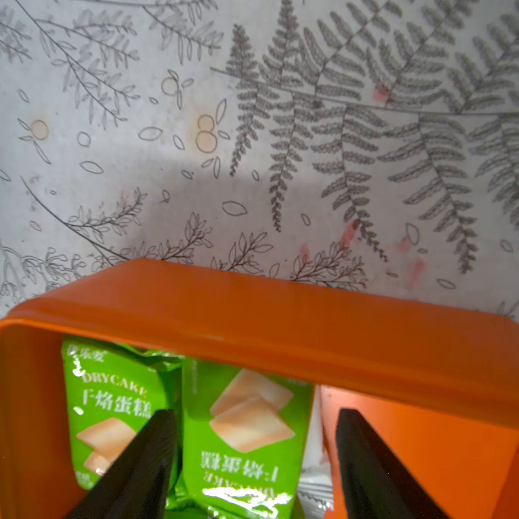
### To line the tool tip up with the green packet at <248, 472>, do you move up or down in the image?
A. down
B. up
A.

